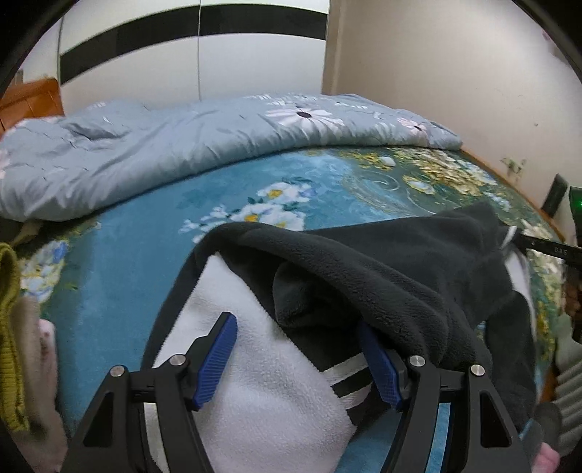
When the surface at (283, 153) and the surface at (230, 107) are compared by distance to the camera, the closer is the surface at (283, 153).
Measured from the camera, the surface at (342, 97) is 126.4cm away.
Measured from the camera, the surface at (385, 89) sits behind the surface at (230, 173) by 156.9cm.
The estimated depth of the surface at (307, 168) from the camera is 45.5cm.
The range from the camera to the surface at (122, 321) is 19.9cm.
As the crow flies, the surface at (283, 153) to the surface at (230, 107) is 36.5cm.
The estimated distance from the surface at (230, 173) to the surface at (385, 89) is 273.8cm.
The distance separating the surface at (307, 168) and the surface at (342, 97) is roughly 127.5cm.
